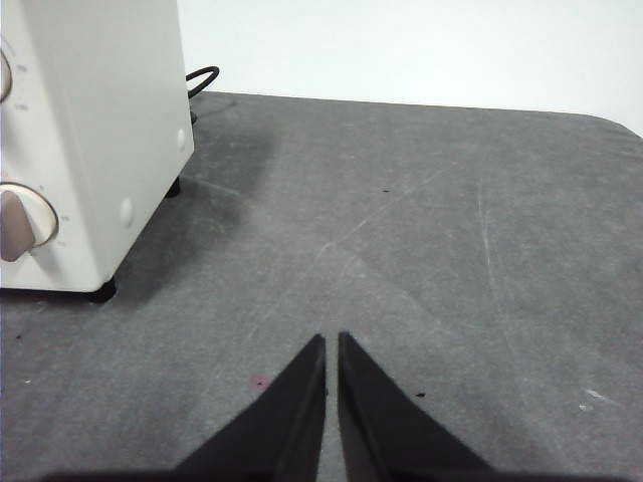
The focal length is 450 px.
The estimated depth of the point at <464, 60> from the camera is 63.9 cm.
The distance separating the point at <395, 182> and the point at <355, 345> is roughly 36.8 cm.
From the lens, the point at <395, 182> is about 46.4 cm away.
The Euclidean distance from the point at <202, 245> to the point at <342, 116> measures 33.9 cm.
Comparing the point at <202, 245> with the point at <355, 345>, the object at greater depth is the point at <202, 245>.
Of the point at <342, 116> and the point at <376, 429>, the camera is farther from the point at <342, 116>.
From where the picture was taken, the point at <394, 275> is about 33.5 cm away.
